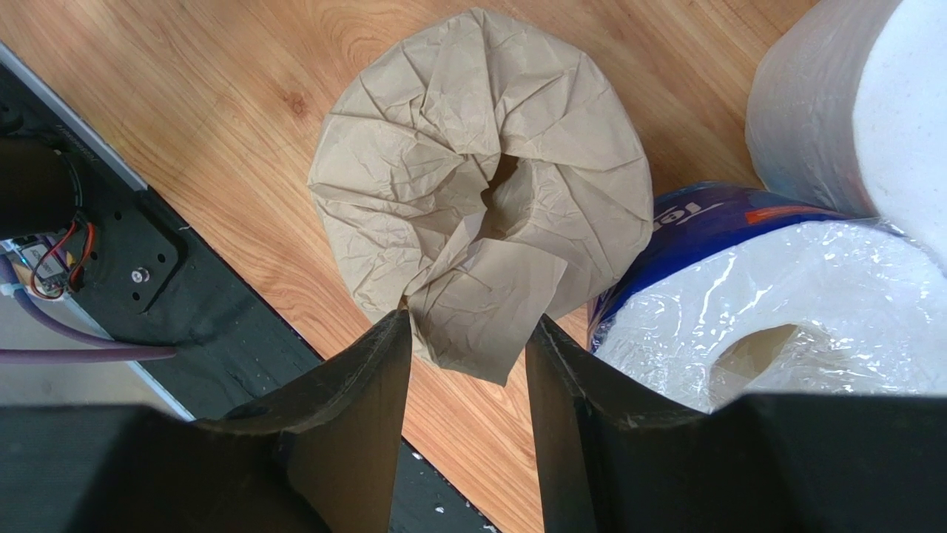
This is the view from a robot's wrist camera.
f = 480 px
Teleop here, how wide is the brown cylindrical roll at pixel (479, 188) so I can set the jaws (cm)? 10.5
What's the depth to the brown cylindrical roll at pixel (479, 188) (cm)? 16.0
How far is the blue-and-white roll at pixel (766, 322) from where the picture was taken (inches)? 5.6
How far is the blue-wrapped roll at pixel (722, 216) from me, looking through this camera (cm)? 15.8
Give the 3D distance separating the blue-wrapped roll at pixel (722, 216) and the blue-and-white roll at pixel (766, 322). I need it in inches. 1.5
